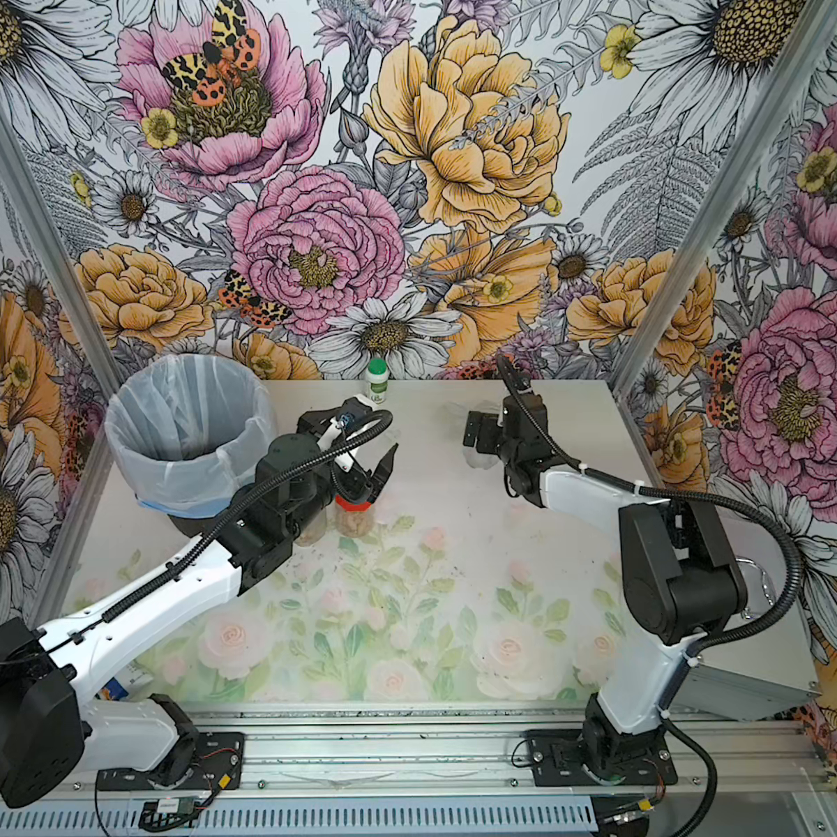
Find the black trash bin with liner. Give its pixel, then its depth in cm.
(187, 433), 98.2 cm
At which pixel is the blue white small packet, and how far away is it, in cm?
(111, 690), 78.7 cm
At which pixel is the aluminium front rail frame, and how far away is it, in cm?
(305, 777), 74.5 cm
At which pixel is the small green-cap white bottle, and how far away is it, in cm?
(378, 370), 114.9 cm
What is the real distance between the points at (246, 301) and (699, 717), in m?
1.073
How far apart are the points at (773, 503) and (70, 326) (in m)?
1.307
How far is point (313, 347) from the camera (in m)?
1.197
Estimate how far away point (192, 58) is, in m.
0.781
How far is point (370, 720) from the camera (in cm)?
81.9
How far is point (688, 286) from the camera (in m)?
1.034
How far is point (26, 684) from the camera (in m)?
0.465
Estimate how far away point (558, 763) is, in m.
0.745
